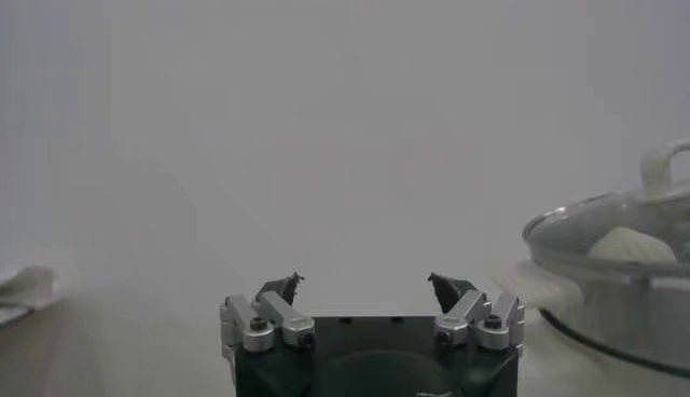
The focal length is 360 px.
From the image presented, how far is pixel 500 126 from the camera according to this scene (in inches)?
23.11

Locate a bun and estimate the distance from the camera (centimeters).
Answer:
(632, 247), 34.4 centimeters

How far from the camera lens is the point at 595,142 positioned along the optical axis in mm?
603

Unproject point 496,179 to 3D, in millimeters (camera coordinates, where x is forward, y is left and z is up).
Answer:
(593, -251, 34)

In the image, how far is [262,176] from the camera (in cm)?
56.6

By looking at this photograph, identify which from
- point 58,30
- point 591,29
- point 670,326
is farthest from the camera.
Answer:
point 591,29

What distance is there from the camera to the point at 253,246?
576mm

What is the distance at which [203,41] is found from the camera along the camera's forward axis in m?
0.542

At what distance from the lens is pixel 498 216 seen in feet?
1.963

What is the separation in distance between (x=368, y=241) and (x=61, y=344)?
52.9cm

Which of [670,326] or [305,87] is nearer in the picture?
[670,326]

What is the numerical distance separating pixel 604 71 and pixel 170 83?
2.336 ft

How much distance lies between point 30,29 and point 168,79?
0.208m

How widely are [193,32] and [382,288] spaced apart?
503 mm

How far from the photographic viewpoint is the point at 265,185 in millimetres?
568

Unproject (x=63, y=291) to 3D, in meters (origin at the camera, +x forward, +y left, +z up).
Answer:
(0.561, 0.454, -0.146)

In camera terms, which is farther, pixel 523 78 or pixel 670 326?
pixel 523 78

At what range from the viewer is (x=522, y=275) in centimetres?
31.5
